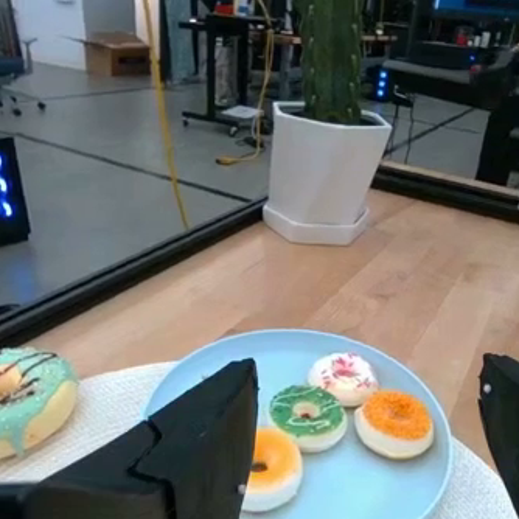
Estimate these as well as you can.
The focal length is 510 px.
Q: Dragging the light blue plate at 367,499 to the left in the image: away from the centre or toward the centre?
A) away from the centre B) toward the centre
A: B
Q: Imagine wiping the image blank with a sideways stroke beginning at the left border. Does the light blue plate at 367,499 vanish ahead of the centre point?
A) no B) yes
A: A
